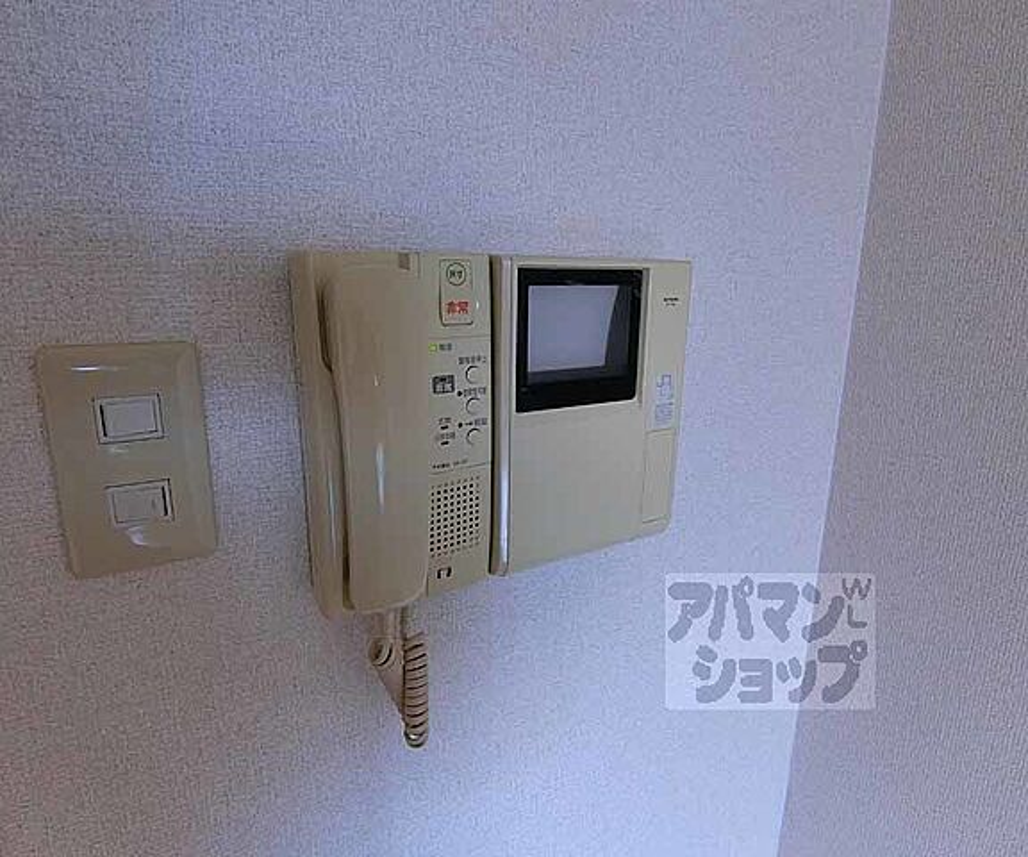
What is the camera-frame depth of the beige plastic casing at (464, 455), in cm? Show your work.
Edge pixels: (301, 433), (678, 433)
Real size across the line of sight ≈ 24.5 cm
Apparent size = 678 - 301 = 377 px
Focal length ≈ 590 px
Depth = focal length * real size / apparent size = 590 * 24.5 / 377 = 38.3 cm
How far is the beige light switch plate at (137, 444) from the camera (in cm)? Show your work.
Edge pixels: (114, 344), (140, 569)
Real size across the line of sight ≈ 11.8 cm
Apparent size = sqrt((140 - 114)^2 + (569 - 344)^2) = 226 px
Depth = focal length * real size / apparent size = 590 * 11.8 / 226 = 30.8 cm
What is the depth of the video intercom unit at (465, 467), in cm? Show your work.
Edge pixels: (419, 252), (419, 748)
Real size across the line of sight ≈ 33.2 cm
Apparent size = 748 - 252 = 496 px
Depth = focal length * real size / apparent size = 590 * 33.2 / 496 = 39.5 cm
